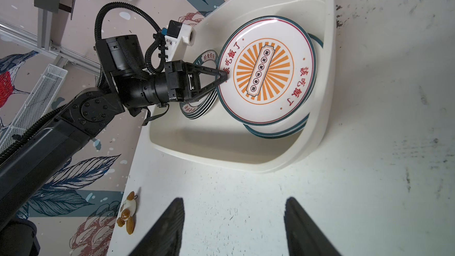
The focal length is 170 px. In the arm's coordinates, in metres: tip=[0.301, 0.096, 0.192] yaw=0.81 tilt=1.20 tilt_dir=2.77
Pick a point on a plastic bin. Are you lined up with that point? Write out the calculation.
Plastic bin: at (326, 34)
Going straight down, the gripper lands at: (339, 215)
Gap right in the picture ≈ 0.065 m (as if seen from straight overhead; perspective puts the point's pixel left of the landing spot)
Gap up in the picture ≈ 0.155 m
Picture right, in the arm's axes = (cos(yaw), sin(yaw)) = (cos(0.81), sin(0.81)) = (0.689, 0.724)
Picture up, in the arm's axes = (-sin(yaw), cos(yaw)) = (-0.724, 0.689)
Move = gap right × picture right + gap up × picture up = 0.065 × (0.689, 0.724) + 0.155 × (-0.724, 0.689) = (-0.067, 0.154) m
New position = tip + move = (0.301, 0.096) + (-0.067, 0.154) = (0.234, 0.250) m
Distance to move = √((-0.067)² + 0.154²) = 0.168 m
Lined up (within 0.02 m)? 0.168 ≥ 0.02, so no
